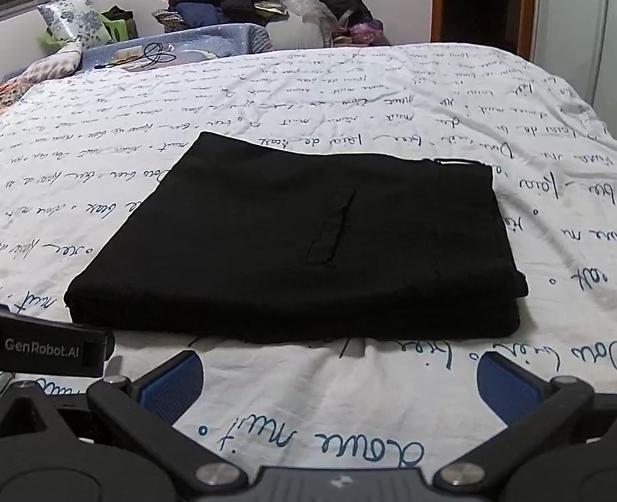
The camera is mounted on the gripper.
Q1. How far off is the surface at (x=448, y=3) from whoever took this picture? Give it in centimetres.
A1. ~253.6 centimetres

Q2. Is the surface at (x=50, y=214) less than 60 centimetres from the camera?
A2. yes

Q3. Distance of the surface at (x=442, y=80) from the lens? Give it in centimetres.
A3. ~58.2 centimetres

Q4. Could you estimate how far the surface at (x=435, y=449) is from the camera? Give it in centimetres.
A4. ~16.1 centimetres

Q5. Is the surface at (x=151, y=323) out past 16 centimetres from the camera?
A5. yes

